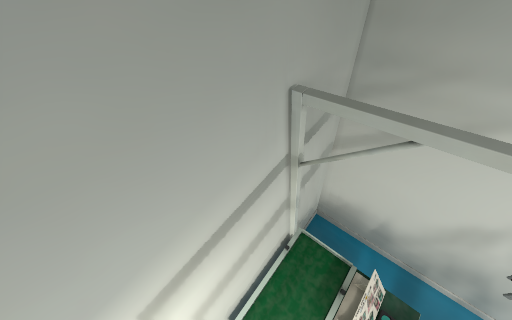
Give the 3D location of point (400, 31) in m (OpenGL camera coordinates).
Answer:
(0.623, 0.554, -0.817)

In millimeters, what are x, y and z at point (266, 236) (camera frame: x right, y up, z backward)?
(67, -487, -1207)

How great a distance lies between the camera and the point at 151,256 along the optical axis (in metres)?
0.483

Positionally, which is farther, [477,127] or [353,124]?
[353,124]

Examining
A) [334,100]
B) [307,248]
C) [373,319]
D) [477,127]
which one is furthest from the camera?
[307,248]

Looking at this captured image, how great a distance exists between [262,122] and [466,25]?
0.839 m

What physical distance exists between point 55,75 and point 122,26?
100 mm

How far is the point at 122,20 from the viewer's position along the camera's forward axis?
246 millimetres

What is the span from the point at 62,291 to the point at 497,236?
1951mm

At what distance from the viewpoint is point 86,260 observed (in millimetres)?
354

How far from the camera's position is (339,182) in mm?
1755

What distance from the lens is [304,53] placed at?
1.991ft

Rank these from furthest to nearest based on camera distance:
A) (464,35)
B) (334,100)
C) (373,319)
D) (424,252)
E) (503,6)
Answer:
1. (424,252)
2. (373,319)
3. (464,35)
4. (503,6)
5. (334,100)

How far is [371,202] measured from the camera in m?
1.646

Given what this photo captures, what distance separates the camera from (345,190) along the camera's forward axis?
177.4 centimetres

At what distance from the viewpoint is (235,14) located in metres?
0.364

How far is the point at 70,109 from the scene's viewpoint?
246 mm

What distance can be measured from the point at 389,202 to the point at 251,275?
1.208 m

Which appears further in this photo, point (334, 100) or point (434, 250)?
point (434, 250)

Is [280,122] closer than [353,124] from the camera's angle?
Yes

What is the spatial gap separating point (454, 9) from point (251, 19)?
0.821 m

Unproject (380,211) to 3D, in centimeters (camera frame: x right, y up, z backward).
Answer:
(108.1, -44.7, -164.6)

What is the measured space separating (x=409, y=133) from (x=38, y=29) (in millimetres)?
653
